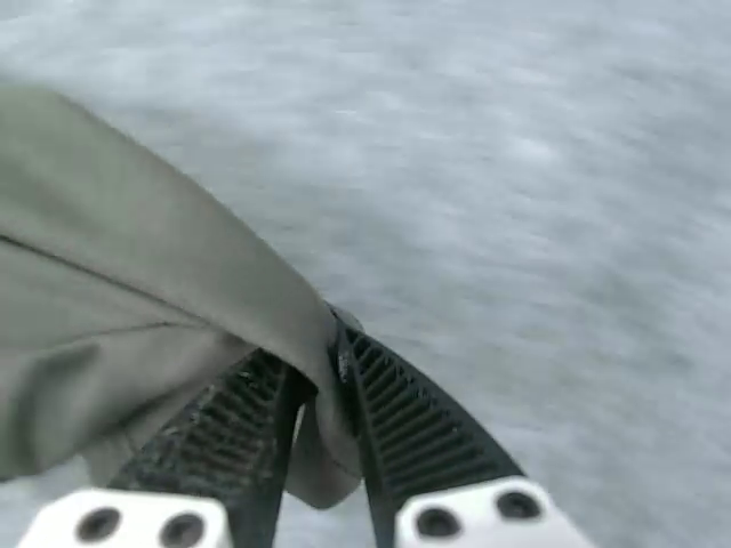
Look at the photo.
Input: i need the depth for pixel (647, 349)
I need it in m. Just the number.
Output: 0.176
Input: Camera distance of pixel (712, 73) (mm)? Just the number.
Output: 181
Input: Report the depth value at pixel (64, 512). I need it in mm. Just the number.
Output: 75
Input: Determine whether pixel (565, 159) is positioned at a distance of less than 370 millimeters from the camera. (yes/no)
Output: Yes.
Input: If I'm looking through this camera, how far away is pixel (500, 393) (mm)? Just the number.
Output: 173
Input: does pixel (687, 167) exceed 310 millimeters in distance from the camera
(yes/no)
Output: No.
